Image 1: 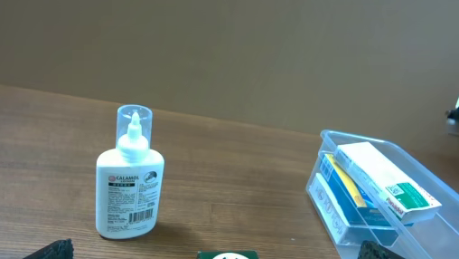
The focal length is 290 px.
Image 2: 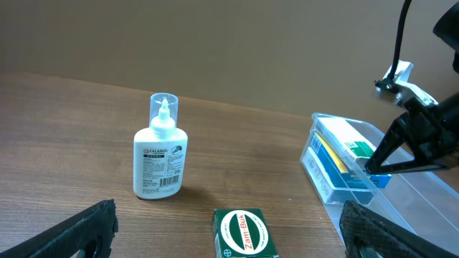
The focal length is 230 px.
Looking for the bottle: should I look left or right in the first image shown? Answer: left
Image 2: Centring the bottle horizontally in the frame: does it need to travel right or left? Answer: right
